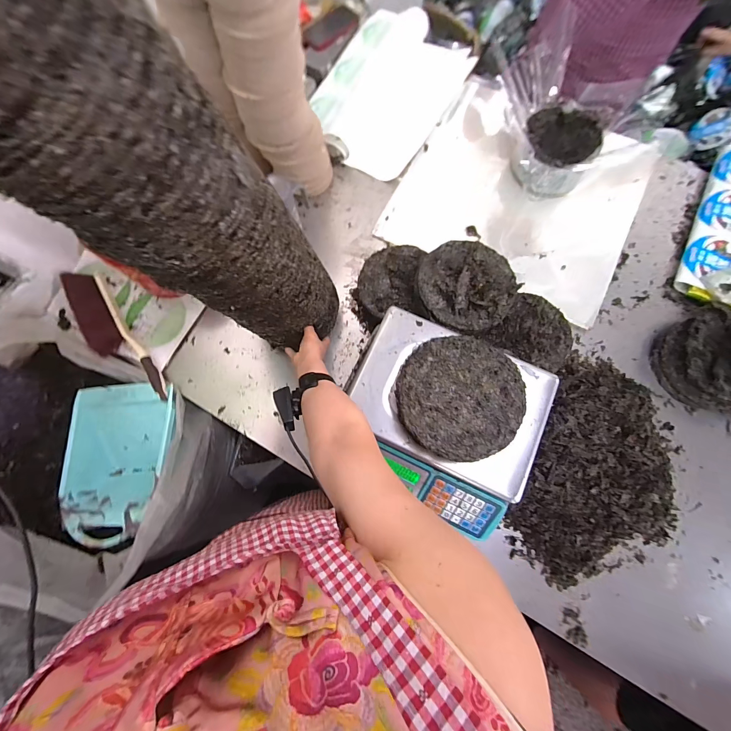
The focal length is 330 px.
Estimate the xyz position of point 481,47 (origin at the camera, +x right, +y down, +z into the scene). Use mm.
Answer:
(514, -1406, 1458)

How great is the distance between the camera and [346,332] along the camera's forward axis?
77.2 centimetres

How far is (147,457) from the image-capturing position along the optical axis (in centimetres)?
79.0

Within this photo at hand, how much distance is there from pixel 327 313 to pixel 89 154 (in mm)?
449

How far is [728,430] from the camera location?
2.198 feet

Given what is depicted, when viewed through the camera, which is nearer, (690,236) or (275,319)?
(275,319)

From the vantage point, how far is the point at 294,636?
0.193 meters

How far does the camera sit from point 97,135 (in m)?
0.246

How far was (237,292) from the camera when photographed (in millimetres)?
471

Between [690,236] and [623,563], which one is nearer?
[623,563]

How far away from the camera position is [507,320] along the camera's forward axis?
708 millimetres

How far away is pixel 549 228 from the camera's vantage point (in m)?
0.897

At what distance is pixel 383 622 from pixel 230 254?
0.398 meters

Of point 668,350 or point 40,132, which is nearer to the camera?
point 40,132

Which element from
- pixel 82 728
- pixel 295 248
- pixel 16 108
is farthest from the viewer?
pixel 295 248

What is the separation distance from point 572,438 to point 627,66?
0.912 meters

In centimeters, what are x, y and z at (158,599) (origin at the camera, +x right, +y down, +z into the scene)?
(-14.5, 16.4, 23.0)

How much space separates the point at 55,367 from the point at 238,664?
0.917 meters

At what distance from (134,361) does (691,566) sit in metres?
1.187

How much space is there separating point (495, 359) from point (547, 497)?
0.975 feet

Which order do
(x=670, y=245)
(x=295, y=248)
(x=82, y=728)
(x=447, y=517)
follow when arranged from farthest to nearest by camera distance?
(x=670, y=245), (x=447, y=517), (x=295, y=248), (x=82, y=728)

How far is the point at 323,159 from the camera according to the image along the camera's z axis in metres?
0.810

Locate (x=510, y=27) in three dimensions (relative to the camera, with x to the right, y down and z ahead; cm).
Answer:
(62.7, -145.9, 142.1)
